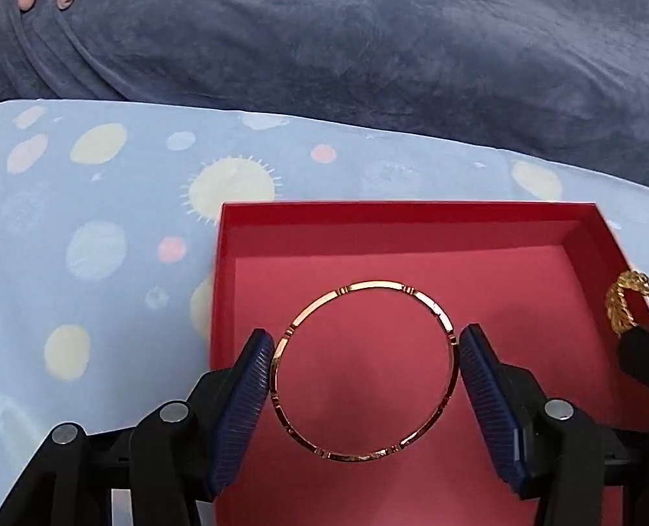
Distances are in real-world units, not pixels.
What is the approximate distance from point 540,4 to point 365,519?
3.389 ft

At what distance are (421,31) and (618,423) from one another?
65.0cm

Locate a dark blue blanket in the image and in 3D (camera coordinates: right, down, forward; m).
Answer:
(395,3), at (0.120, -0.465, 0.596)

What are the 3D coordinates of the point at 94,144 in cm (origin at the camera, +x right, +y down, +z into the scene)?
(-19.8, -9.5, 28.7)

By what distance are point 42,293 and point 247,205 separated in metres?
0.154

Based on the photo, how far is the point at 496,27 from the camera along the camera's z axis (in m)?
0.592

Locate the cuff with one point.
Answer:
[648, 304]

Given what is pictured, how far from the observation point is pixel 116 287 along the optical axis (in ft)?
0.725

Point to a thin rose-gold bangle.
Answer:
(364, 370)

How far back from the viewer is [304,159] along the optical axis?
291mm

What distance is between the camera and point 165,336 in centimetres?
20.8

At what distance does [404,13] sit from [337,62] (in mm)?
153

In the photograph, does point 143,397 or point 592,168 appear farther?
point 592,168

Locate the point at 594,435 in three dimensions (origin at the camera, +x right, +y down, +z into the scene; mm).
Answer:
(52, 36, 61)

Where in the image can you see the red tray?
(415, 506)

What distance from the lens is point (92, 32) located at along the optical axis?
59.8cm

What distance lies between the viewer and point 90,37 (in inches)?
23.74

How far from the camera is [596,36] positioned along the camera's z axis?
662 millimetres

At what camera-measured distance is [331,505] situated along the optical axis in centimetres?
16.6

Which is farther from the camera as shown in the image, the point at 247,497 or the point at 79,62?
the point at 79,62

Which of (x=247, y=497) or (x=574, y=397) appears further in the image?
(x=574, y=397)
